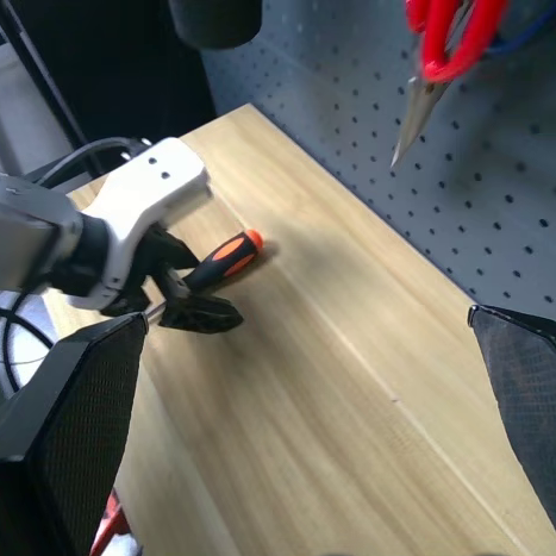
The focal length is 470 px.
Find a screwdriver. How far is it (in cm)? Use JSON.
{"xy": [233, 255], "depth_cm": 39.1}
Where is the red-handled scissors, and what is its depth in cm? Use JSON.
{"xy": [435, 60], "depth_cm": 20.9}
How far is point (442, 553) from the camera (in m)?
0.270
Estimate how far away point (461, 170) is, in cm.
30.4
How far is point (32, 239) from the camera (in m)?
0.249
